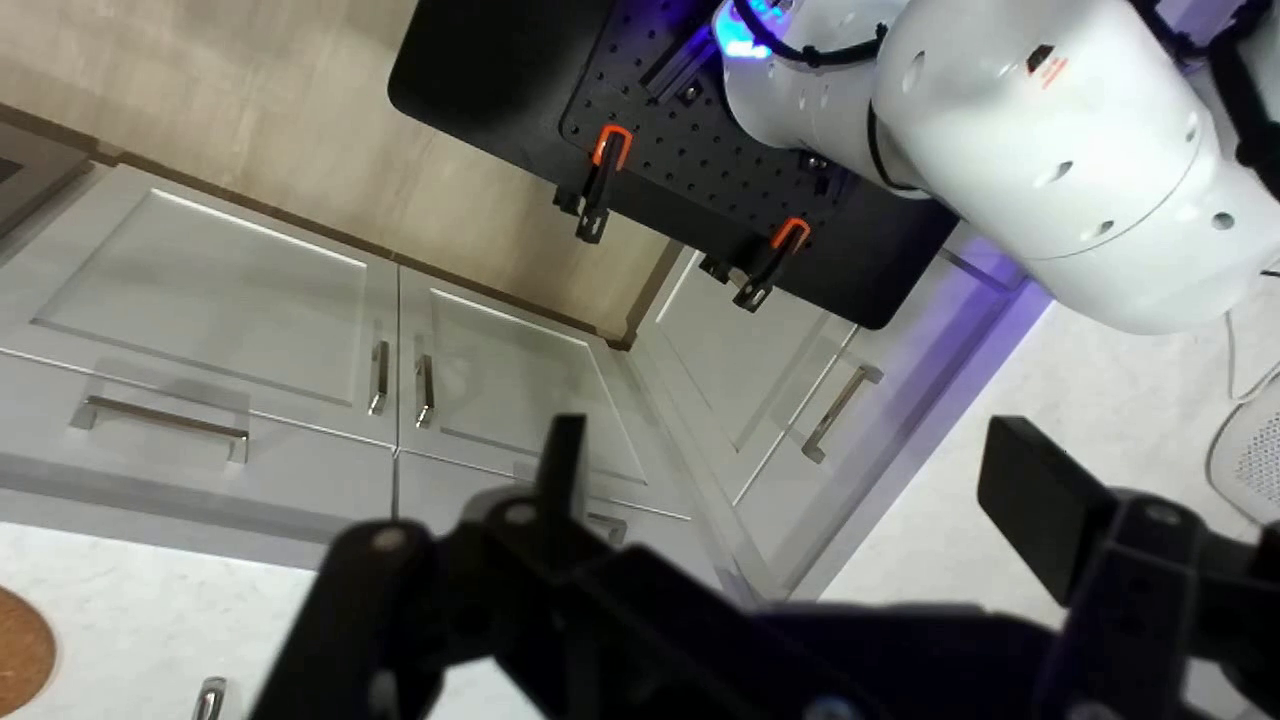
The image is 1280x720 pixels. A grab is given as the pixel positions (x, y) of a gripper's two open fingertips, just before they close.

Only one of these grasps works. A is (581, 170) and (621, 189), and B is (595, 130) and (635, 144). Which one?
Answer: A

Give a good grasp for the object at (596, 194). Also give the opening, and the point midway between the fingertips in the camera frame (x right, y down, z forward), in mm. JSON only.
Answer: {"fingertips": [[580, 175], [620, 187]], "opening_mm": 40, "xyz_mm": [-42, -168, 685]}

